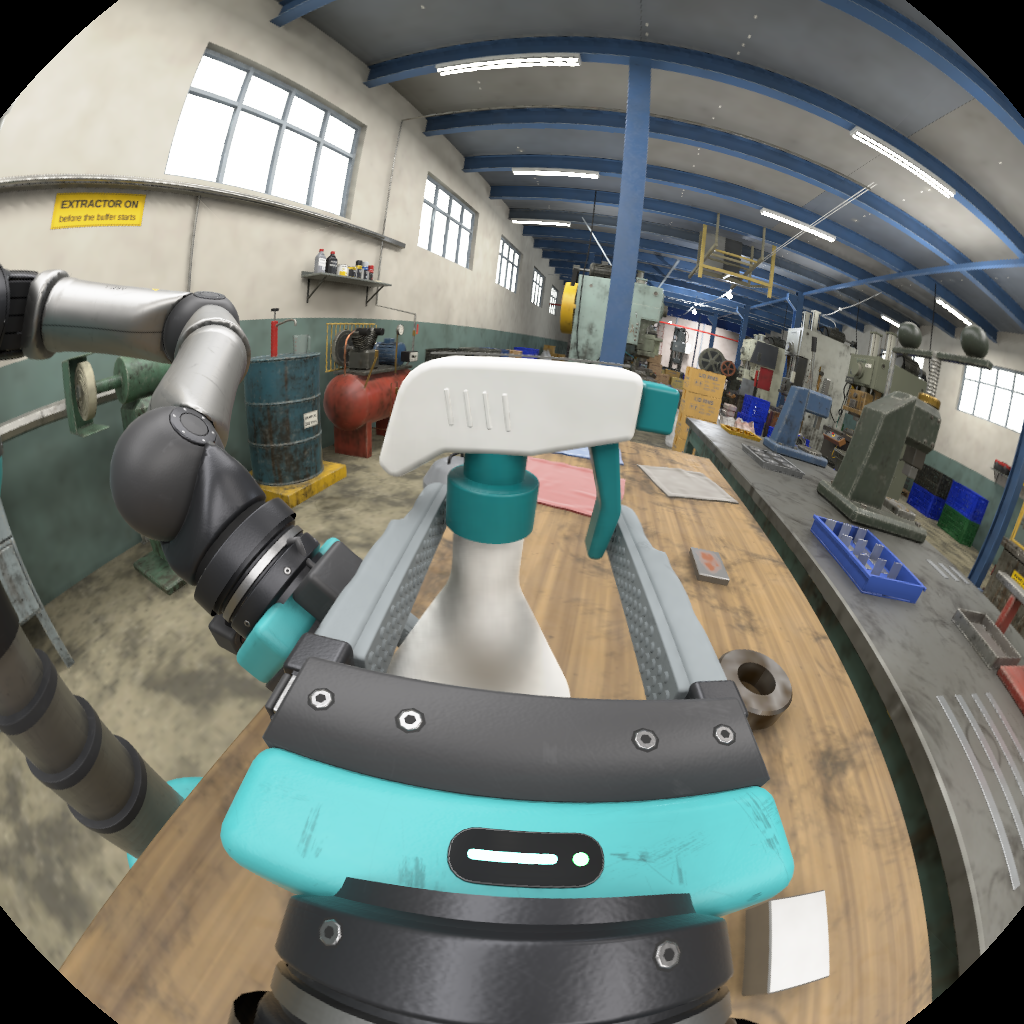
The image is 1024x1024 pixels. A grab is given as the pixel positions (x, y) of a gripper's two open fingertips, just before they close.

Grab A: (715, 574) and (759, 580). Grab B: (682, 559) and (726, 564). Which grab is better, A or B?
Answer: B

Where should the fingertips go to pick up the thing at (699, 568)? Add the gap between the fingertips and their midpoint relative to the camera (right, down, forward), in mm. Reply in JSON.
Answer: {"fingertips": [[683, 563], [729, 572]], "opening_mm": 78, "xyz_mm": [292, 84, 529]}

